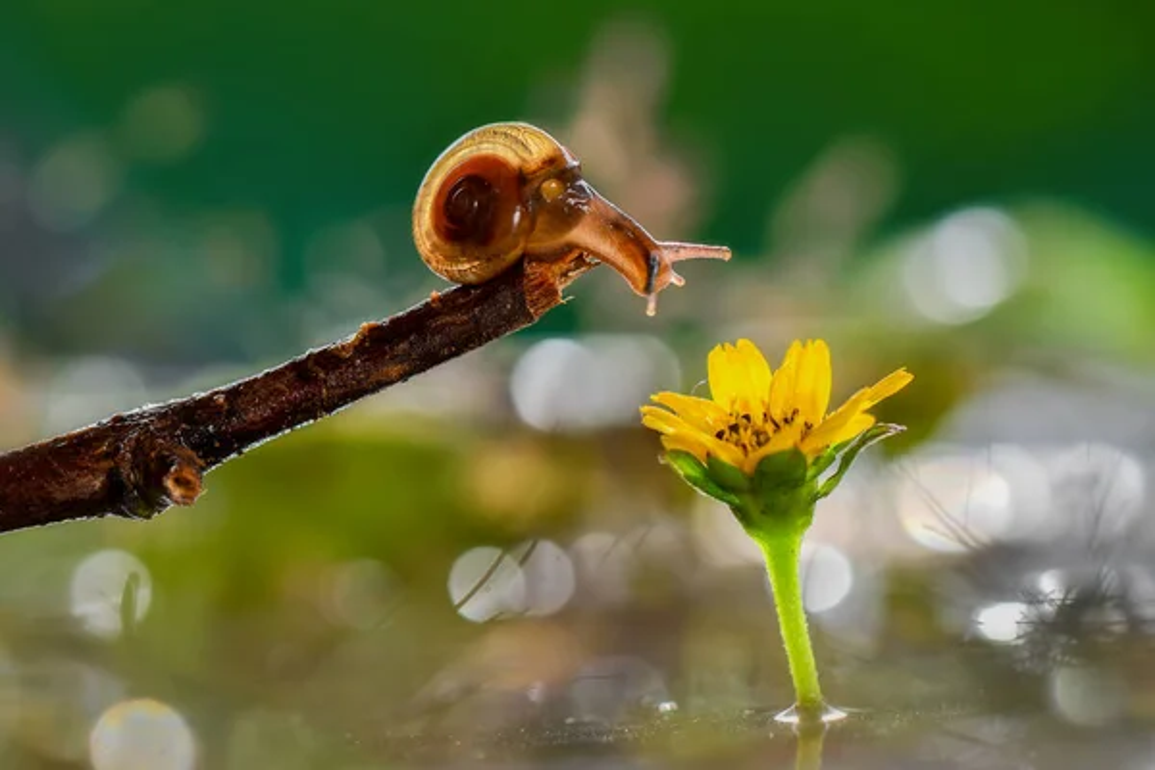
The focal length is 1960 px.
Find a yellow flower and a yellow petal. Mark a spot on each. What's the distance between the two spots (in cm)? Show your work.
Yellow flower: pixel (765, 407), depth ≈ 13.7 cm
Yellow petal: pixel (688, 434), depth ≈ 12.8 cm
Gap in the image plane ≈ 0.6 cm
Depth gap = 13.7 - 12.8 = 0.9 cm
Straight-line distance = sqrt(gap in the image plane^2 + depth gap^2) = sqrt(0.6^2 + 0.9^2) = 1.1 cm
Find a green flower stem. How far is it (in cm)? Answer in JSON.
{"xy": [792, 615], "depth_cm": 13.4}
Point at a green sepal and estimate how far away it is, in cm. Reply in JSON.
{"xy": [853, 453], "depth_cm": 12.8}
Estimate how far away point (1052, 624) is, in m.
0.157
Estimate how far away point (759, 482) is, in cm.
13.0
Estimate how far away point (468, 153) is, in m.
0.128
